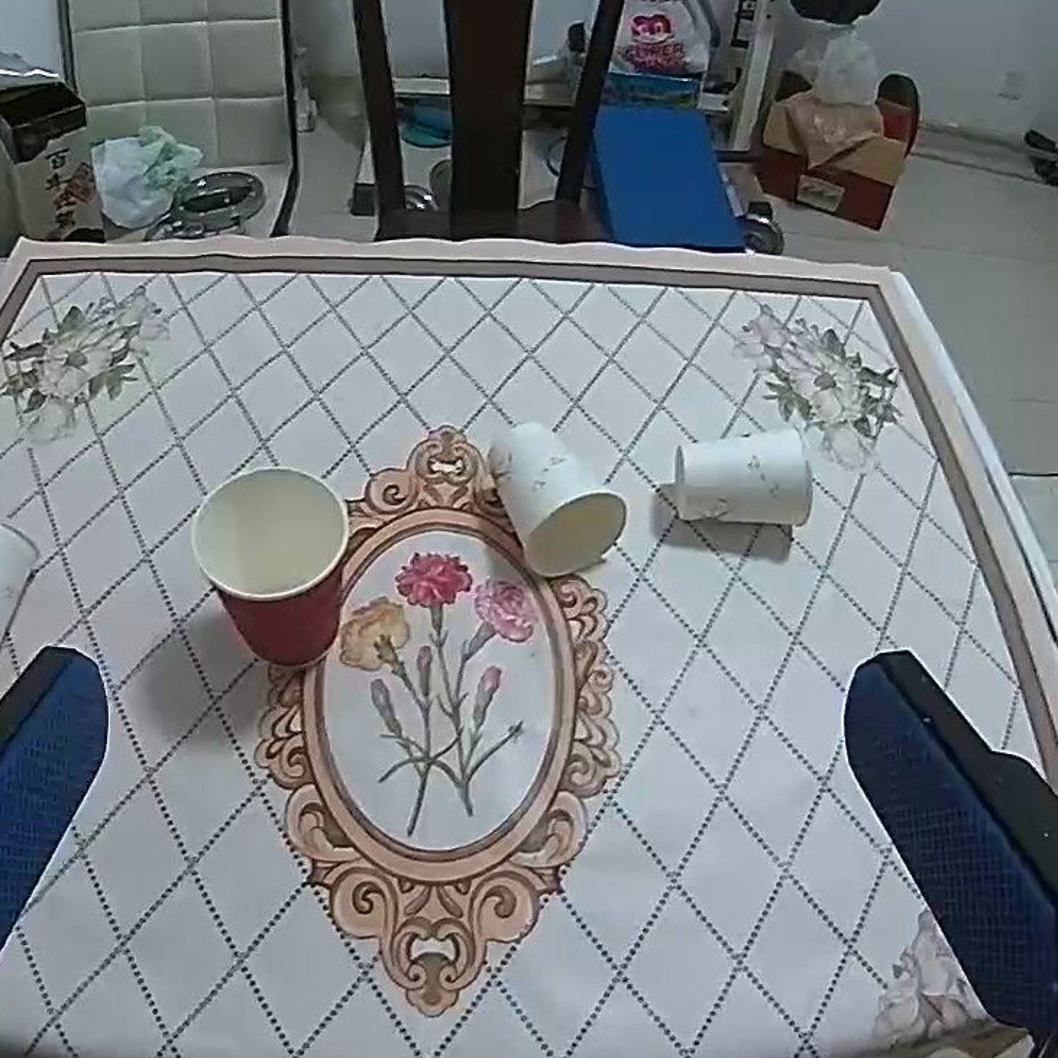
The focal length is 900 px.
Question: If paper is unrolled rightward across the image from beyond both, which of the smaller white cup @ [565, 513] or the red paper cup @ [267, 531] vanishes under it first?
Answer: The red paper cup

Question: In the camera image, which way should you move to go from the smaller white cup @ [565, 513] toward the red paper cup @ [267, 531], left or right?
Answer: Left

